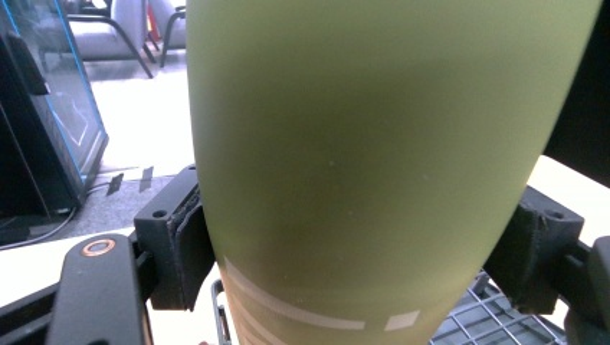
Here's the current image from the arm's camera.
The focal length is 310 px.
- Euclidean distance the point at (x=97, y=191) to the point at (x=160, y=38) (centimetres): 243
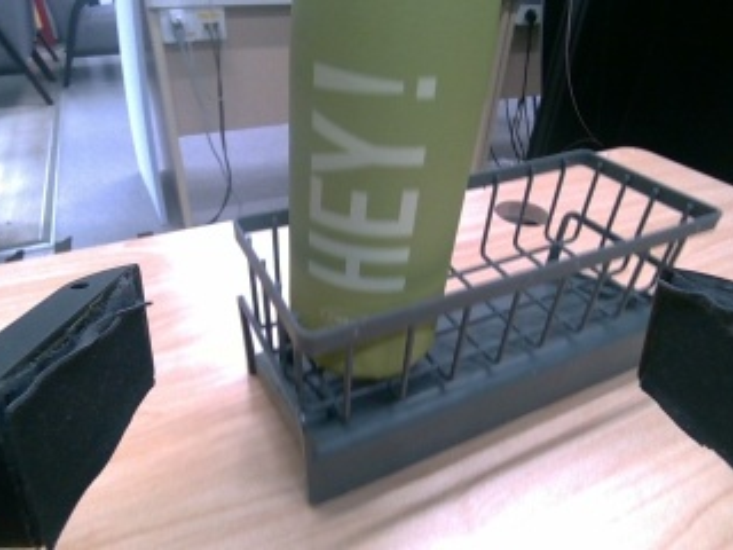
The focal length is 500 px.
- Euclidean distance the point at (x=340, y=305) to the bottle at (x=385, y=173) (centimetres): 6
